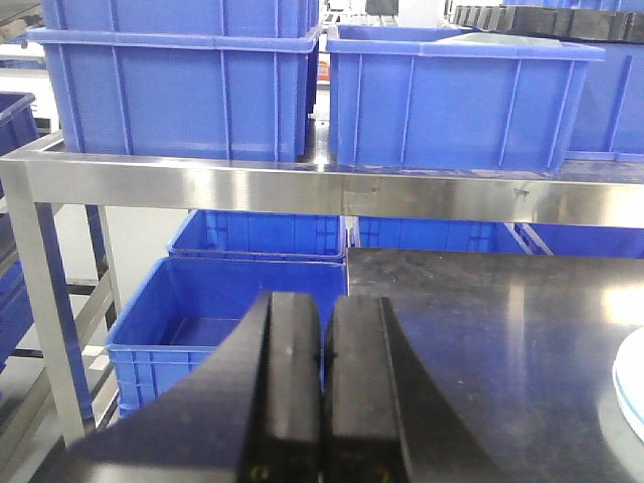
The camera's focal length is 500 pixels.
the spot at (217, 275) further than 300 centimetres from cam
Nope.

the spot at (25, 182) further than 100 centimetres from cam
Nope.

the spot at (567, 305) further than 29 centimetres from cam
Yep.

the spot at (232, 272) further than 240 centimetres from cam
Nope.

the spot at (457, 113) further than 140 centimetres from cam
Nope.

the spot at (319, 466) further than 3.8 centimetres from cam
Yep.

